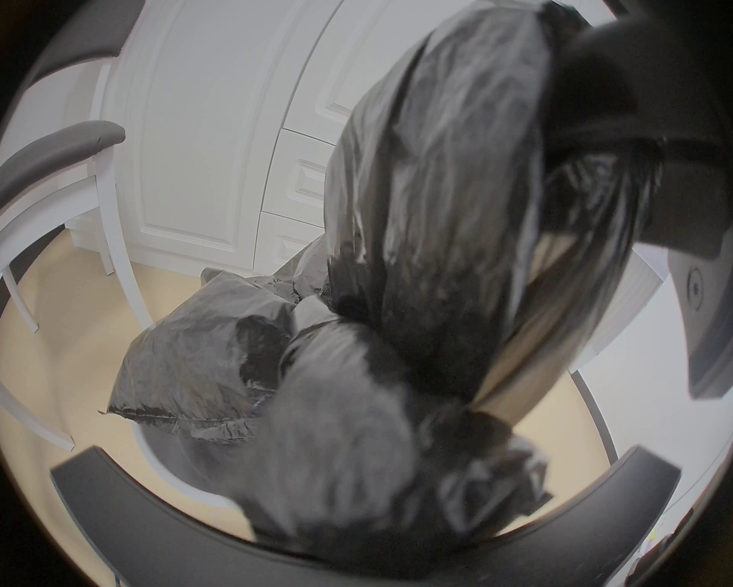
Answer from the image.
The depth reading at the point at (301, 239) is 468 millimetres.
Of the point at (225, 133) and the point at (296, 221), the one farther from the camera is the point at (296, 221).
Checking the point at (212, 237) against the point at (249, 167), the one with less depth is the point at (249, 167).
